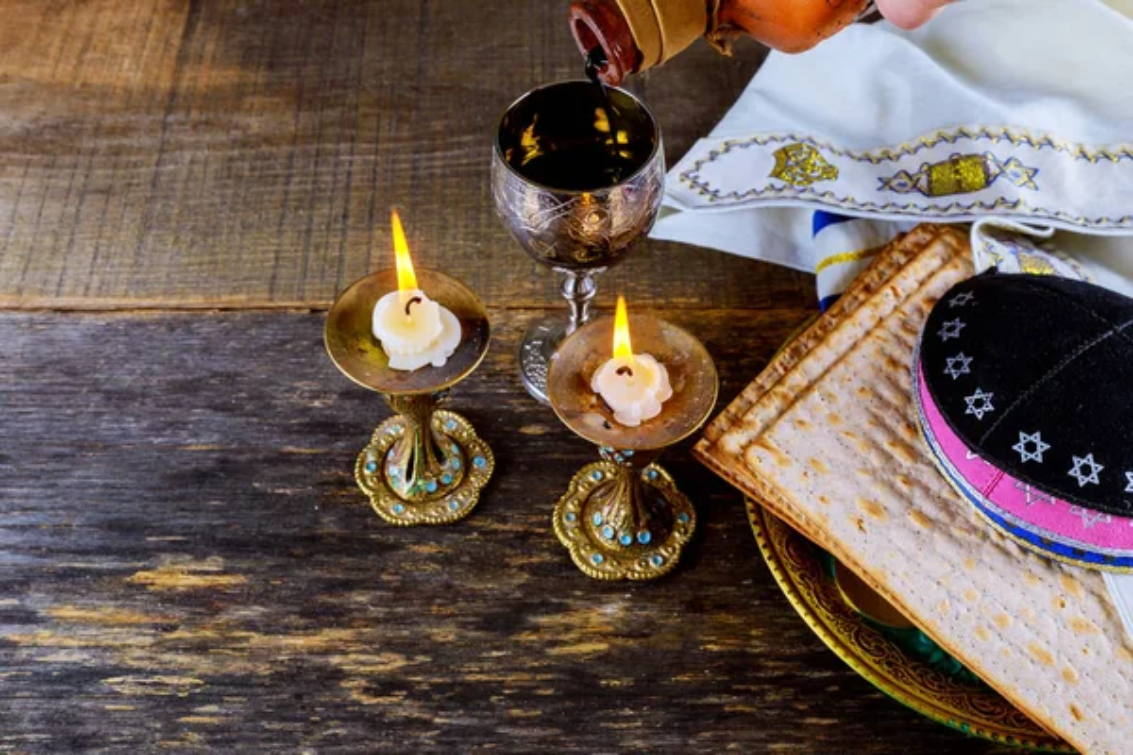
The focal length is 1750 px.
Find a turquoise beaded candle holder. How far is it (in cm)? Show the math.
Location: (627, 470)
Edge pixels: (620, 578), (637, 316)
Apparent size = sqrt((637 - 620)**2 + (578 - 316)**2) = 263 px
Real size ~ 10.9 cm
Distance = focal length * real size / apparent size = 1750 * 10.9 / 263 = 72.5 cm
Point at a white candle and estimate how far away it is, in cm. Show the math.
Location: (412, 318)
Edge pixels: (393, 212), (423, 365)
Apparent size = sqrt((423 - 393)**2 + (365 - 212)**2) = 156 px
Real size ~ 6.0 cm
Distance = focal length * real size / apparent size = 1750 * 6.0 / 156 = 67.3 cm
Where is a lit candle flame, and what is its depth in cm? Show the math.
Location: (403, 257)
Edge pixels: (395, 210), (403, 302)
Apparent size = sqrt((403 - 395)**2 + (302 - 210)**2) = 92 px
Real size ~ 3.6 cm
Distance = focal length * real size / apparent size = 1750 * 3.6 / 92 = 68.5 cm
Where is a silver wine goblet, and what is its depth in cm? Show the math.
Location: (574, 193)
Edge pixels: (544, 401), (590, 83)
Apparent size = sqrt((590 - 544)**2 + (401 - 83)**2) = 321 px
Real size ~ 13.1 cm
Distance = focal length * real size / apparent size = 1750 * 13.1 / 321 = 71.4 cm
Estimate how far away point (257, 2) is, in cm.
94.0
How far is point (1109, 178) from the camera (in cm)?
82.0
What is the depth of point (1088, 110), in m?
0.847
